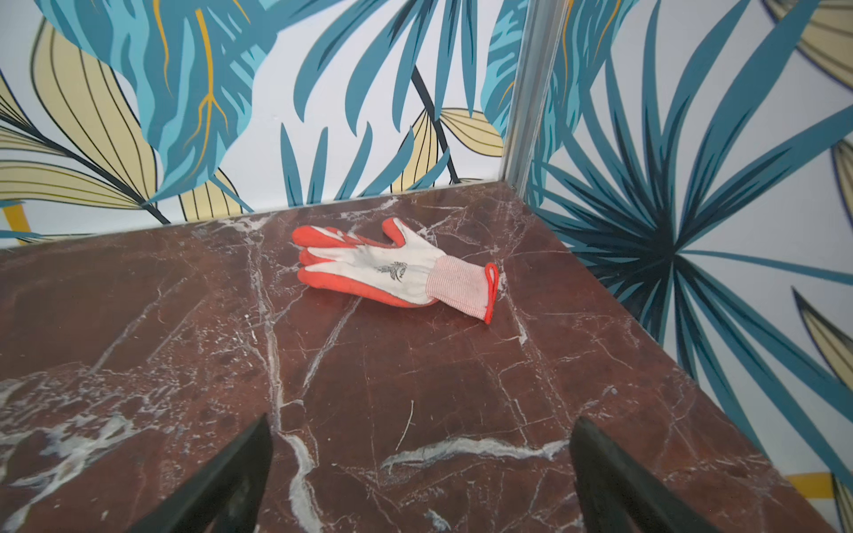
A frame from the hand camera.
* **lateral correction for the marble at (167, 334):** Left
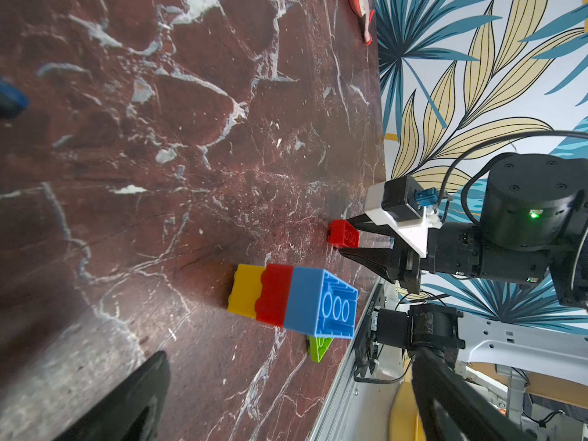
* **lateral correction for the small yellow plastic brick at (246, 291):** Left
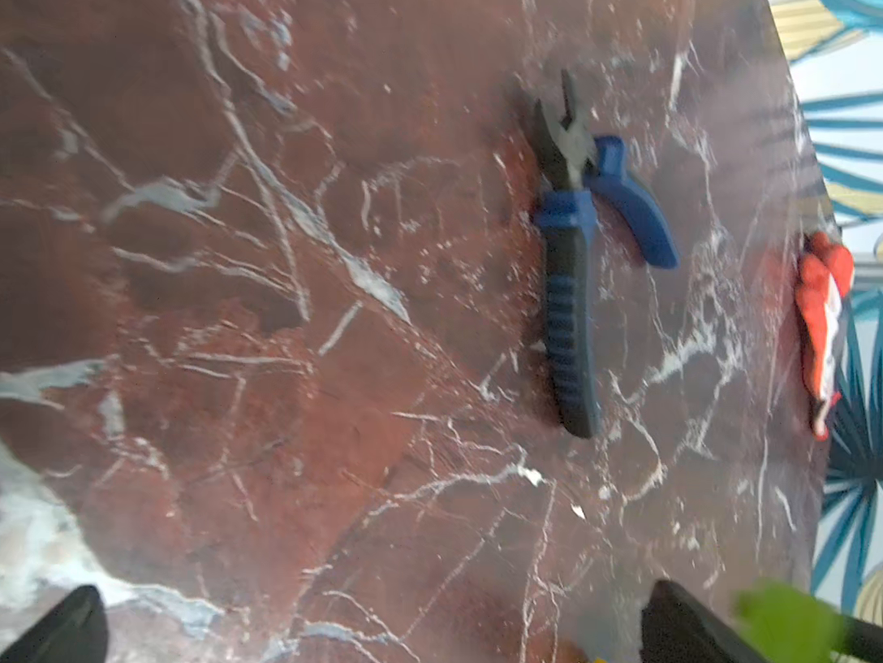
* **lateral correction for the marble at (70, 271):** Left
